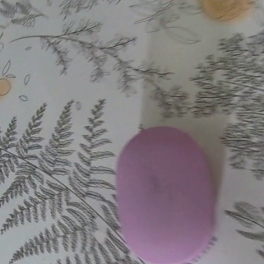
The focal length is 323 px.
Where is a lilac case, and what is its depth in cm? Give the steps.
Pixel: (165, 194)
Edges: (117, 196), (215, 196)
Apparent size = 215 - 117 = 98 px
Actual size ~ 4.2 cm
Distance = focal length * actual size / apparent size = 323 * 4.2 / 98 = 13.8 cm
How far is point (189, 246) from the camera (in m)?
0.130
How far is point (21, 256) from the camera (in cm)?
17.1
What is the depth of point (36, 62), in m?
0.199
